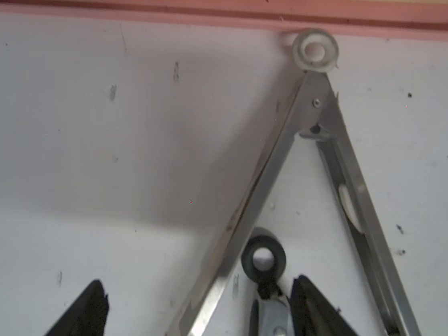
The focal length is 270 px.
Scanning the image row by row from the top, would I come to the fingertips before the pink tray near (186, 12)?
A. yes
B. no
B. no

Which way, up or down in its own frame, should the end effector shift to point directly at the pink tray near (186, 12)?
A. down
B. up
B. up

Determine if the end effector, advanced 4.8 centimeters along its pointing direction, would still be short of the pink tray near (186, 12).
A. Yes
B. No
A. Yes

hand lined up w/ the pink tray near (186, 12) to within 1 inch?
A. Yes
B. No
B. No

